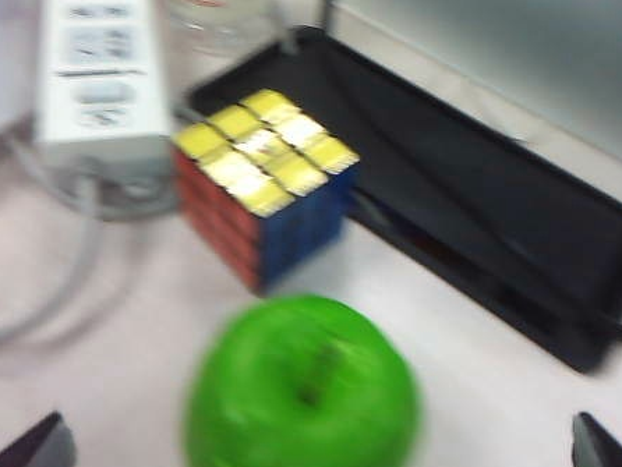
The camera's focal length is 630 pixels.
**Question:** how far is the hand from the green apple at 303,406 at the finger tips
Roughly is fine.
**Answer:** The gap is 4 inches.

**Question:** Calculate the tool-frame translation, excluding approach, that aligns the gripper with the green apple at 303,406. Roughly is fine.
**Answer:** You'd move 1 inch to the left and 3 inches down.

